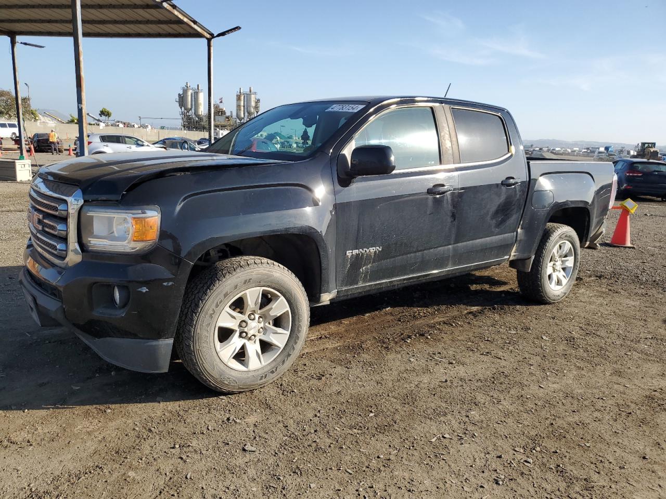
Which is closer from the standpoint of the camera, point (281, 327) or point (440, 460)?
point (440, 460)

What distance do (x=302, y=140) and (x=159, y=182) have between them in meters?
1.34

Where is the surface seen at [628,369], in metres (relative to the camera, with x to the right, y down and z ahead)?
(2.20, 0.90, 3.89)

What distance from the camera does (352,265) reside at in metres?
3.71

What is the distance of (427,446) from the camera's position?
2773mm

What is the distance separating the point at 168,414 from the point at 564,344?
125 inches

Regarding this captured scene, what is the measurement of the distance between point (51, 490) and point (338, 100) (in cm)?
335

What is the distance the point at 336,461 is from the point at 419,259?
191 centimetres

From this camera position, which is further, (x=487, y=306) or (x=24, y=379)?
(x=487, y=306)

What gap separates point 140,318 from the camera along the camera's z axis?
2855mm

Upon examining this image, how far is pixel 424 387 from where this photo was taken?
3461mm

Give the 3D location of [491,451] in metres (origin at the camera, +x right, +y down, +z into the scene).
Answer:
(0.84, 1.06, 2.75)

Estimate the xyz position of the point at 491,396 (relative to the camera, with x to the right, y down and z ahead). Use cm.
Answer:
(102, 95, 338)

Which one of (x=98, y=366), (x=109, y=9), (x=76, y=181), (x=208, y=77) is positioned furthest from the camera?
(x=208, y=77)

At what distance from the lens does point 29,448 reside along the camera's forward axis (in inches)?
104

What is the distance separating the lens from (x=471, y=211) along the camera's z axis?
437 centimetres

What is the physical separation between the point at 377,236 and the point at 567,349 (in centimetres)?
187

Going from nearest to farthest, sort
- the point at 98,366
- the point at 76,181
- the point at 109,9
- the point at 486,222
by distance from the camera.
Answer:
the point at 76,181 < the point at 98,366 < the point at 486,222 < the point at 109,9

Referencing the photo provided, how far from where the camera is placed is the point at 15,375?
3.41m

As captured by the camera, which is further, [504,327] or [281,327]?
[504,327]

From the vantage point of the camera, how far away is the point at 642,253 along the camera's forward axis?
27.3ft

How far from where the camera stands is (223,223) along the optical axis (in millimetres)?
3012

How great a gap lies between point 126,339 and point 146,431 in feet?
1.68
